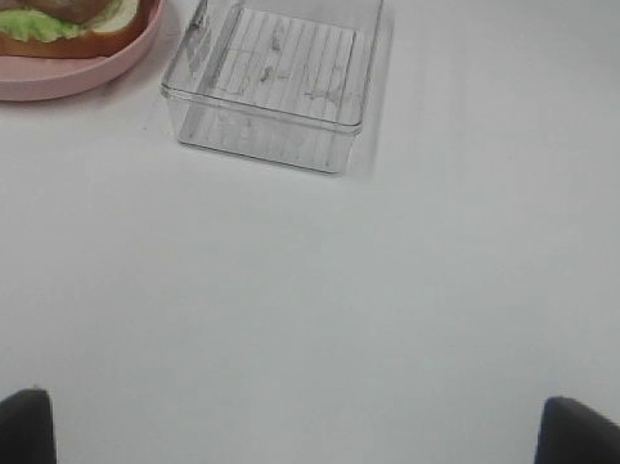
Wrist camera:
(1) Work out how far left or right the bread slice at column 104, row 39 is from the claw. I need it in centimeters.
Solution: 13.4 to the left
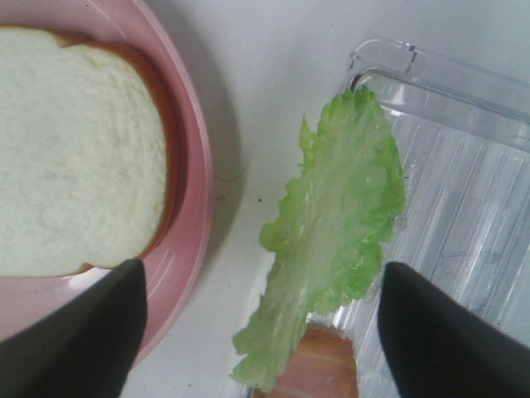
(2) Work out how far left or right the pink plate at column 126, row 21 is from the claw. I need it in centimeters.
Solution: 5.4 to the left
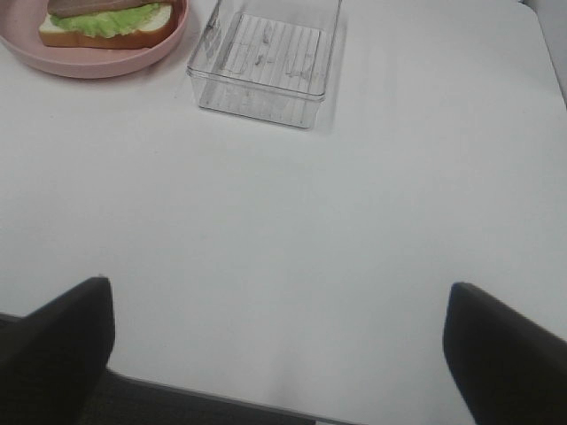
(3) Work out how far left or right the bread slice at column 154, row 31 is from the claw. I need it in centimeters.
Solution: 12.8 to the left
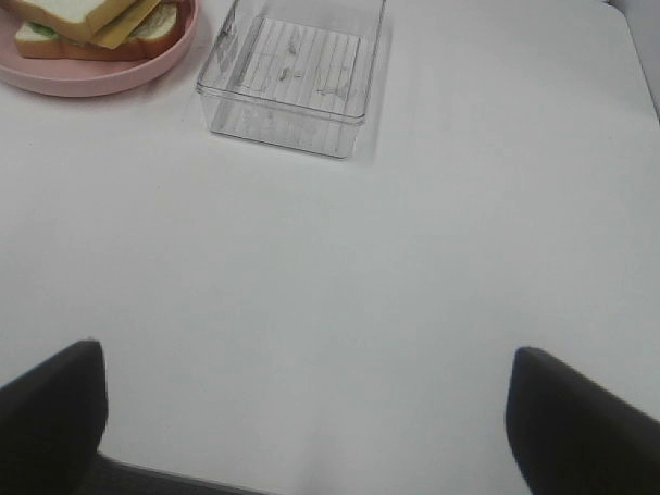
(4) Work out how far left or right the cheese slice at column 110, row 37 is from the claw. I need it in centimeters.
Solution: 16.1 to the left
